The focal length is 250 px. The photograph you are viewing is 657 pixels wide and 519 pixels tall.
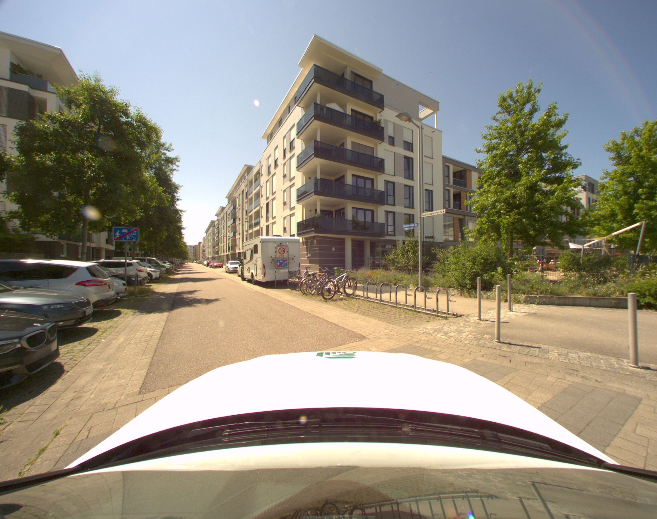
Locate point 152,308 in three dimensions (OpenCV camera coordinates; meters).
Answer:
(-6.19, 1.70, 8.44)

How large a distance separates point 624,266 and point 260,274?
1425 centimetres

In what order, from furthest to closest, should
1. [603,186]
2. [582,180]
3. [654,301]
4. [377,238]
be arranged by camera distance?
[377,238] → [603,186] → [582,180] → [654,301]

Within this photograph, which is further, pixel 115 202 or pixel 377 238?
pixel 377 238

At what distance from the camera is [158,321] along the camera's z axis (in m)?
6.35

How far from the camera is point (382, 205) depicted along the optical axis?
2245cm

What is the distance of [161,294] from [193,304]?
14.9 ft

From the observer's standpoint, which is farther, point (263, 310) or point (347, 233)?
point (347, 233)

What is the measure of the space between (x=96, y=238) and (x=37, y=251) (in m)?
12.4

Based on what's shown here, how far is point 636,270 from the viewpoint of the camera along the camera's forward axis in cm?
818

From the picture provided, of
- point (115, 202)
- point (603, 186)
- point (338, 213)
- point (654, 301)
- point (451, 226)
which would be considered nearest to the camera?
point (654, 301)

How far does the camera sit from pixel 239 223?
160ft

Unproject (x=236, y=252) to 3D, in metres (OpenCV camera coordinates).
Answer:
(-20.11, -1.20, 51.20)

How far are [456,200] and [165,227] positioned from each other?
32.8 metres

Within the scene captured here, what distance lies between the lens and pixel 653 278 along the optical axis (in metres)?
6.90

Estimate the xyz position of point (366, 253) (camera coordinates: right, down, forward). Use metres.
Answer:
(3.28, -0.42, 23.76)

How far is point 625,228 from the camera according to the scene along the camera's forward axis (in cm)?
1435

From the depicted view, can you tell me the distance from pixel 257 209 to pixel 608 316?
118 feet

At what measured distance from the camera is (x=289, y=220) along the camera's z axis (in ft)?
80.5

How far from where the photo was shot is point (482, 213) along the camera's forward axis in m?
12.6

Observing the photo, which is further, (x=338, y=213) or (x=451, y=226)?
(x=451, y=226)

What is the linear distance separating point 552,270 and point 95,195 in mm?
30116

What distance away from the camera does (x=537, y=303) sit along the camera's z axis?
706 cm
